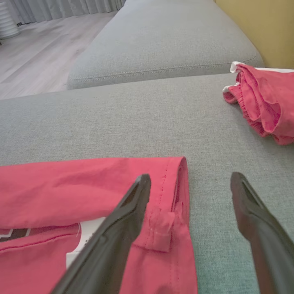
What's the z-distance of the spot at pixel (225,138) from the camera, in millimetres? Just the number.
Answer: 225
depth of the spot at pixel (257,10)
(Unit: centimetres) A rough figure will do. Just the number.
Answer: 59
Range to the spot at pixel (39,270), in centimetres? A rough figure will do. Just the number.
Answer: 16
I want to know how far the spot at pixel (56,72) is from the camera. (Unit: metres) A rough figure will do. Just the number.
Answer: 1.66
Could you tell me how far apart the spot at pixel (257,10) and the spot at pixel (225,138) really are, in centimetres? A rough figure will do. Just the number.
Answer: 60
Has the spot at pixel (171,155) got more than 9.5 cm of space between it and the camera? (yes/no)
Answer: yes
